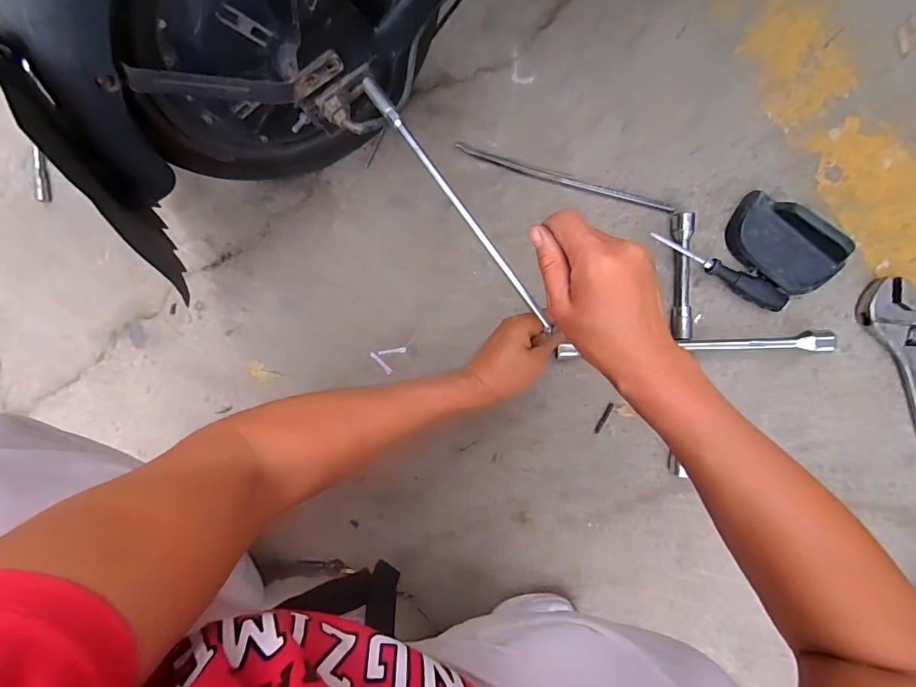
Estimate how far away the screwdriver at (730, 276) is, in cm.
56.1
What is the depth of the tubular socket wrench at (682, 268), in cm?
56.6
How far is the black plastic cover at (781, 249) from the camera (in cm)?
55.1
